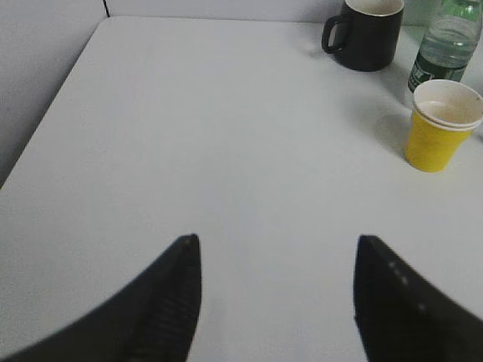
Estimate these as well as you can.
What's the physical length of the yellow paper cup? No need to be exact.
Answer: ~10 centimeters
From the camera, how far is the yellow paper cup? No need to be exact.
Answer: ~41 centimeters
